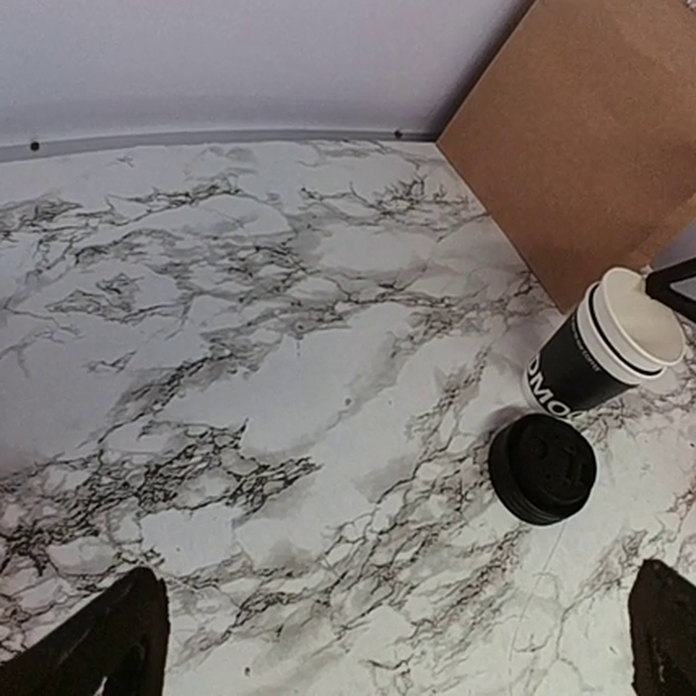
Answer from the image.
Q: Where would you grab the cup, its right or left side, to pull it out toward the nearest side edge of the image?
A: Right.
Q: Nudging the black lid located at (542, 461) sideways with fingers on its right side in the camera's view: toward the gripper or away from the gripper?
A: Toward the gripper.
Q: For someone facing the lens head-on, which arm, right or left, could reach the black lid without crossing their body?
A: Left.
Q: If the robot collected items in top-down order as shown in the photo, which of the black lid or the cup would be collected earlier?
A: The cup.
